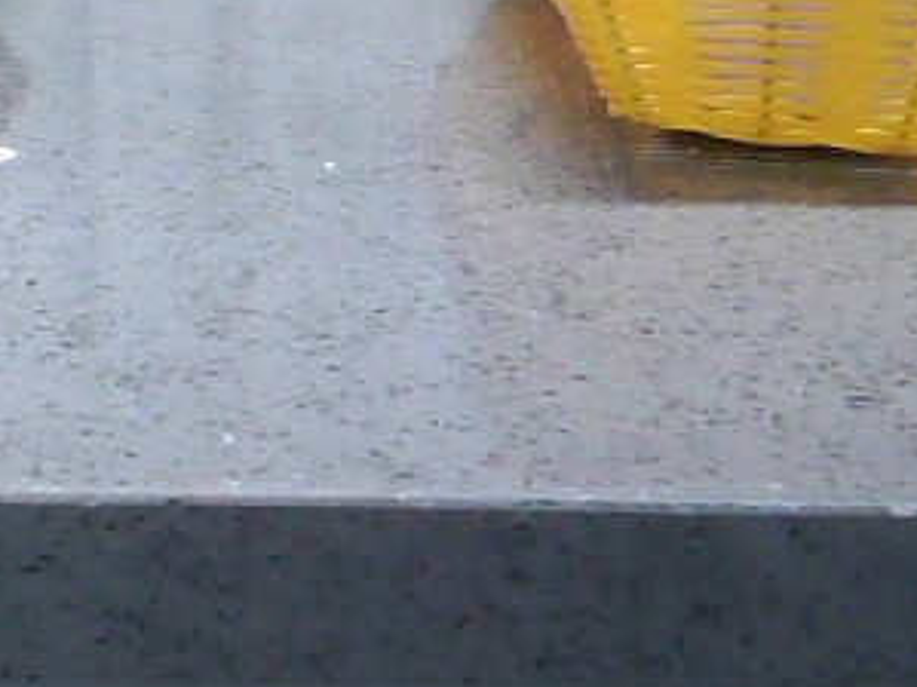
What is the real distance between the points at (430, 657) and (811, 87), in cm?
18.1
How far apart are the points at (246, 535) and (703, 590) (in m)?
0.08
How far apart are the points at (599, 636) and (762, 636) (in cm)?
2.8
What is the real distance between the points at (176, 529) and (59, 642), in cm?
3.1
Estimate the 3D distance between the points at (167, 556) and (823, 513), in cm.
11.0
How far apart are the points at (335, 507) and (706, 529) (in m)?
0.06
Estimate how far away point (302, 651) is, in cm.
26.3
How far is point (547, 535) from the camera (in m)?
0.25
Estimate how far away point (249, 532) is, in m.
0.25
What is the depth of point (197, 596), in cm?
25.9
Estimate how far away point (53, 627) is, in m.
0.26
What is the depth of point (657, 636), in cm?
25.9
